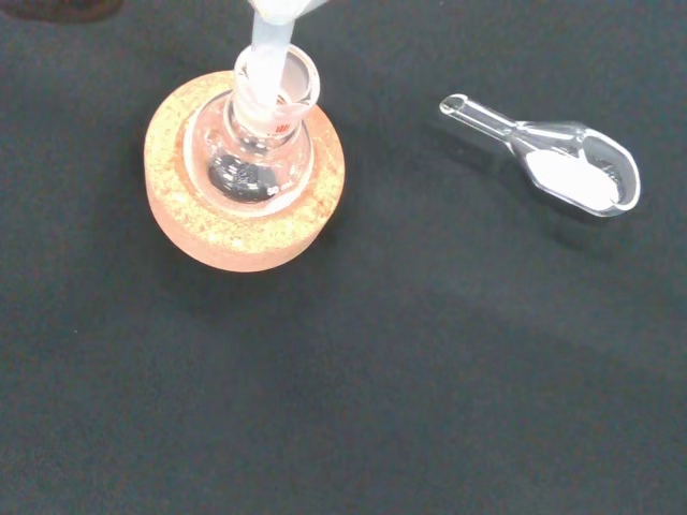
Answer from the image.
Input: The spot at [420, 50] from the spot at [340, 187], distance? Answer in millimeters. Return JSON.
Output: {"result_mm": 108}
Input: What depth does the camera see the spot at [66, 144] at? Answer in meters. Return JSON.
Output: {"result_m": 0.271}
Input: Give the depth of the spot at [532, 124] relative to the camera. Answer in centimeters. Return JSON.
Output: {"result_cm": 31.8}
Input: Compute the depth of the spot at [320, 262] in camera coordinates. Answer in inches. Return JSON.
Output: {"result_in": 11.3}
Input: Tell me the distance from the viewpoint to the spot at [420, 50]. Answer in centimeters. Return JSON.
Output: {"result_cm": 33.4}
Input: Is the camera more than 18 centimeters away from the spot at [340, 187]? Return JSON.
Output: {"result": true}
